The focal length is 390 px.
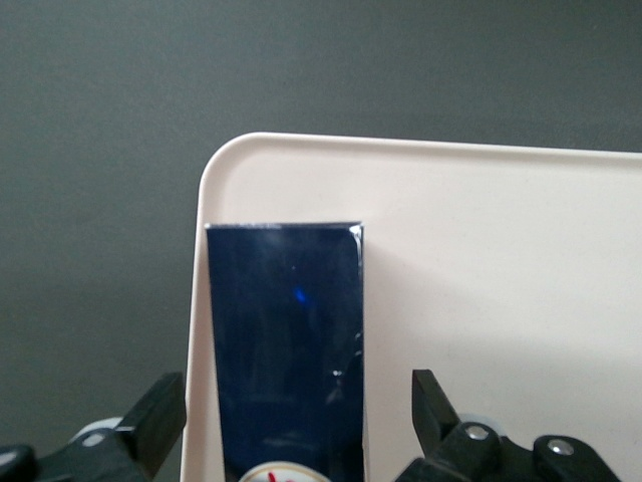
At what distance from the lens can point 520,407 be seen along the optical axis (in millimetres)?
213

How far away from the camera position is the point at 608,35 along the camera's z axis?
21.5cm

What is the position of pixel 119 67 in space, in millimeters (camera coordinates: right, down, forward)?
(-124, -108, 234)

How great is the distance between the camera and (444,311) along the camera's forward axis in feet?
0.71

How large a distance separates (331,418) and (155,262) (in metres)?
0.14

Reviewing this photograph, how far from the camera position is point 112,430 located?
0.362ft

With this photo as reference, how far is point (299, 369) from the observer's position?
0.494ft

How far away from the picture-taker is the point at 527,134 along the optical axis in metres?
0.22

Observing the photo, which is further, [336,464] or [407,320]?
[407,320]

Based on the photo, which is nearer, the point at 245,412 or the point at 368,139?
the point at 245,412

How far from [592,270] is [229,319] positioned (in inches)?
7.64

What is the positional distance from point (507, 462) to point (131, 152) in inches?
9.38

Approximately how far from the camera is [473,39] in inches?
8.65

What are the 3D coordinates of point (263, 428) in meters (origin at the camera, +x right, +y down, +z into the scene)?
(-0.024, 0.071, 0.152)

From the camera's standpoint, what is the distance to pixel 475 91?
0.22m

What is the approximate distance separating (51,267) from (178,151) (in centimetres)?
10.5

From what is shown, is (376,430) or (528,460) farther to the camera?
(376,430)
